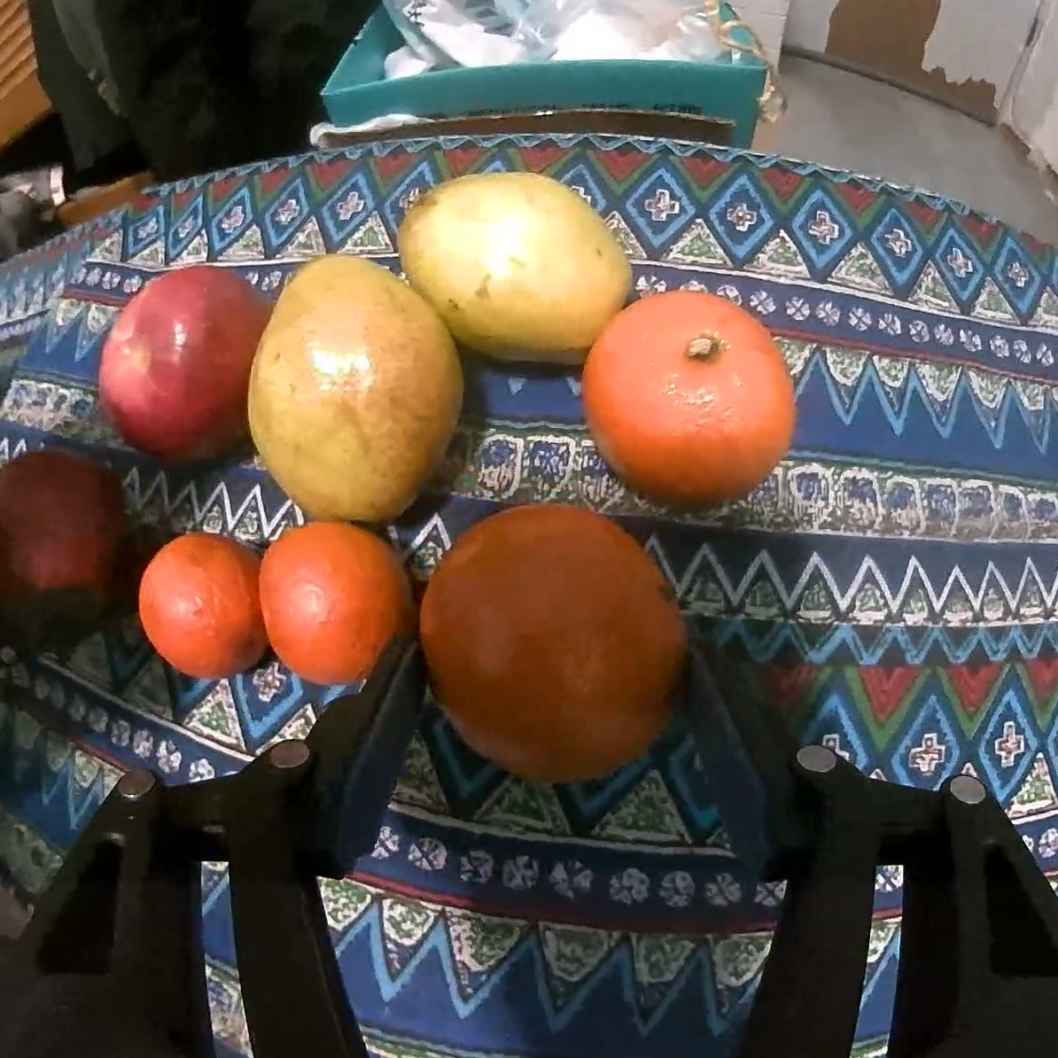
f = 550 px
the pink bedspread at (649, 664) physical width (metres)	no pink bedspread visible
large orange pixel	(549, 641)
